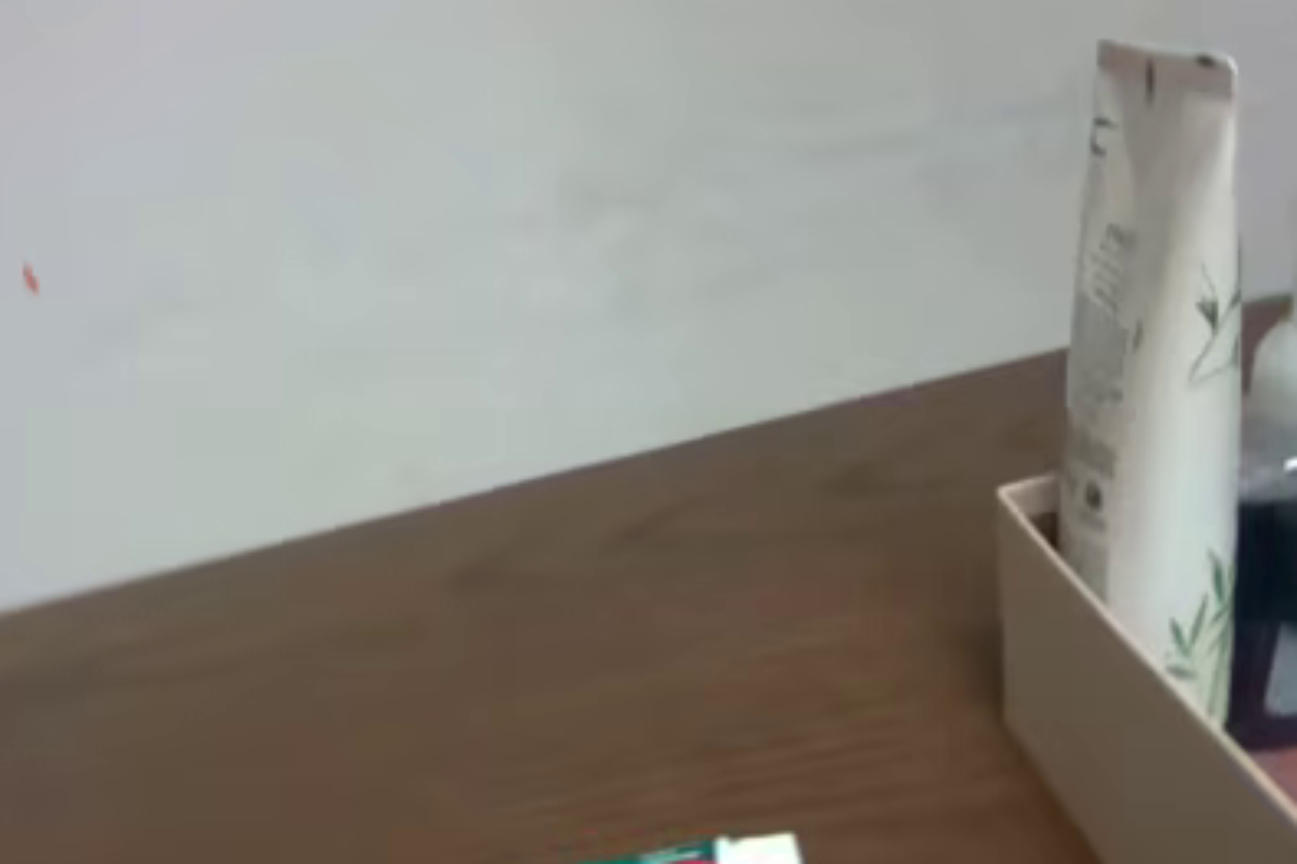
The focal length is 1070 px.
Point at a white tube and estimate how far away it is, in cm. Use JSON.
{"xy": [1157, 271], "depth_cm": 23.6}
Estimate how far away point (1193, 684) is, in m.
0.287
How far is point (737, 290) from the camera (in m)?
0.589
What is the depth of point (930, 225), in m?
0.593
